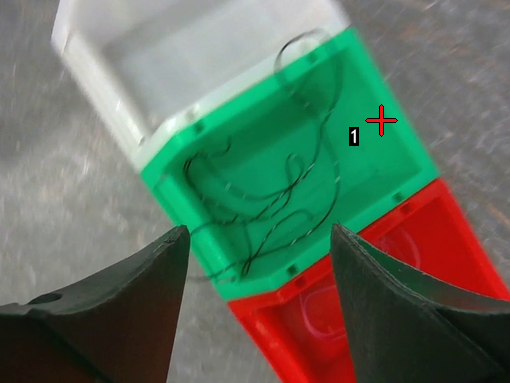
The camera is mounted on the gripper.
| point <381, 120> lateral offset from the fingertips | 9 centimeters to the right |
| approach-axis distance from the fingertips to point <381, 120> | 12 centimeters |
